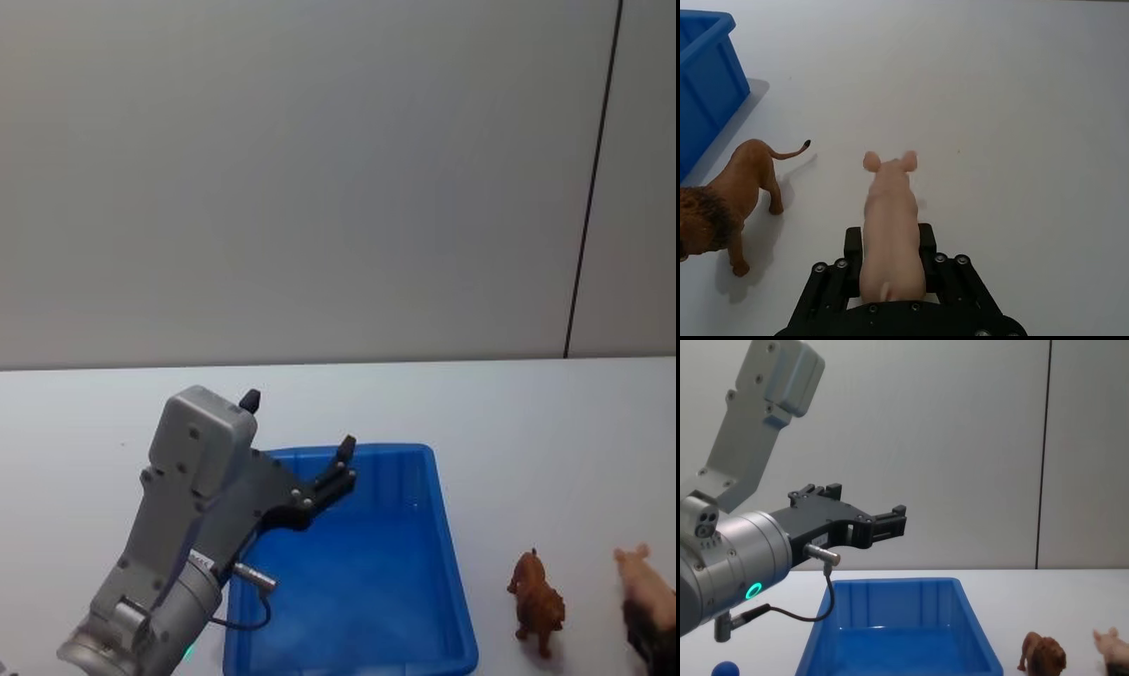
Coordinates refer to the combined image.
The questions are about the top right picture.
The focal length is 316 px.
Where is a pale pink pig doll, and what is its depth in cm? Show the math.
Pixel: (888, 219)
Endpoints: (863, 227), (917, 224)
Span in the image = √((917 - 863)² + (227 - 224)²) = 54 px
Real span ≈ 2.8 cm
Distance = focal length × real span / span in the image = 316 × 2.8 / 54 = 16.4 cm
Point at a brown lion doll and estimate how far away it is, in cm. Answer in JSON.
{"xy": [716, 202], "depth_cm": 15.1}
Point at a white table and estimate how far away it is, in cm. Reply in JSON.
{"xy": [1025, 108], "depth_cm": 27.4}
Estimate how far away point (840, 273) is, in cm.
14.5
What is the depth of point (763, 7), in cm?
43.8
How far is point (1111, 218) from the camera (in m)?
0.199
